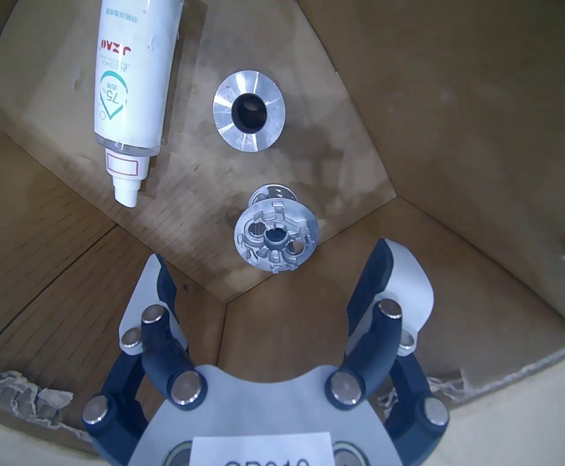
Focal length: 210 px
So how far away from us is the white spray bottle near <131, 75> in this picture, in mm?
Roughly 113 mm from the viewpoint.

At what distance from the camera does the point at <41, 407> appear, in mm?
Approximately 103 mm.

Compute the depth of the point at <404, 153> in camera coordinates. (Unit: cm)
About 14.1 cm.

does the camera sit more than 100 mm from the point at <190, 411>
no

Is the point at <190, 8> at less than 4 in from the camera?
no

